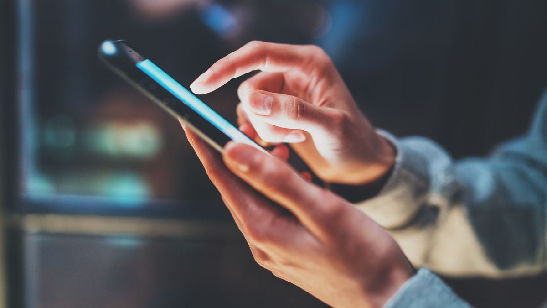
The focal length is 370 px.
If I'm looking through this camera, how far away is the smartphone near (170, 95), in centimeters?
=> 23.8 centimeters
